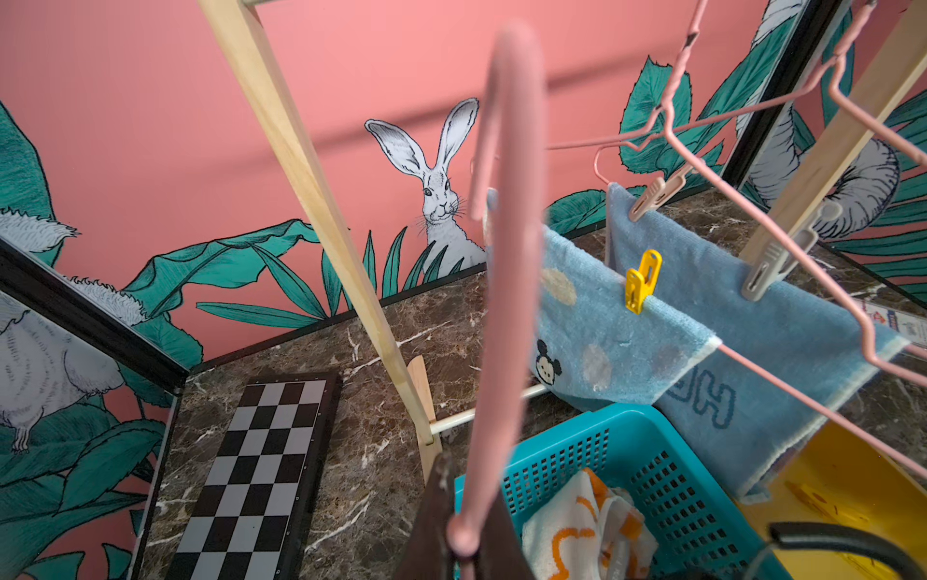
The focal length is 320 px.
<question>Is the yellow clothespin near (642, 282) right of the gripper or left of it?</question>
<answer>Right.</answer>
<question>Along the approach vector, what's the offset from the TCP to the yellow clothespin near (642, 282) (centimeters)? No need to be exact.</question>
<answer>Around 14 centimeters.</answer>
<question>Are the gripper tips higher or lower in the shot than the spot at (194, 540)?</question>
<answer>Higher.</answer>
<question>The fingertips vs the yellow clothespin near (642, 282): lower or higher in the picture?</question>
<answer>Lower.</answer>
